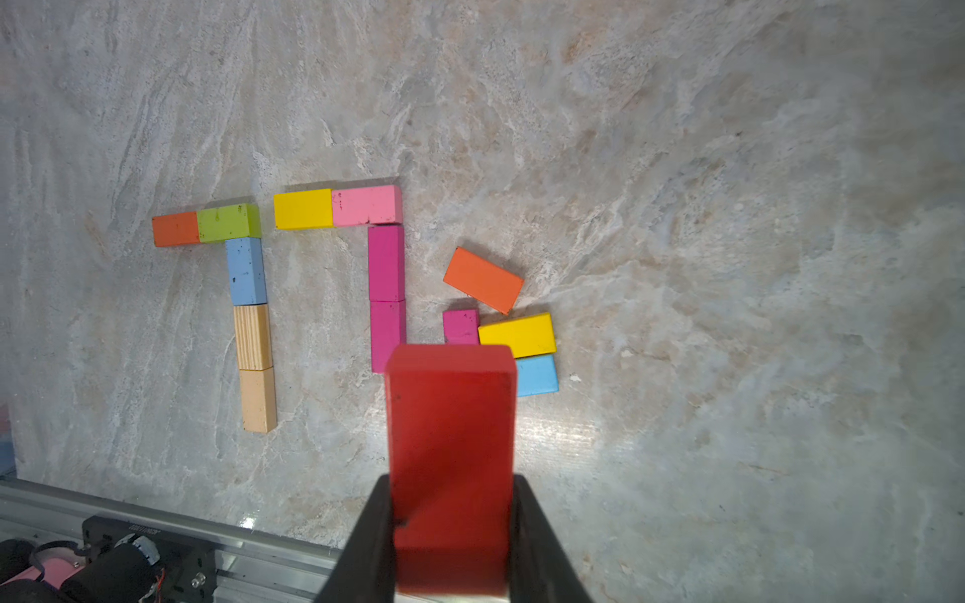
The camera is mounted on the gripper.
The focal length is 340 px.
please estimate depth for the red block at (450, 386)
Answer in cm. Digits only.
7.2

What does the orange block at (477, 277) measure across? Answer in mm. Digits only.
30

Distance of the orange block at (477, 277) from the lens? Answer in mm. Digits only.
277

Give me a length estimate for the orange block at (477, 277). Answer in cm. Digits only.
6.0

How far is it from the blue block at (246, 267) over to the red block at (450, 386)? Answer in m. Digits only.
0.333

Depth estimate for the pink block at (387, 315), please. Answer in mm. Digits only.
298

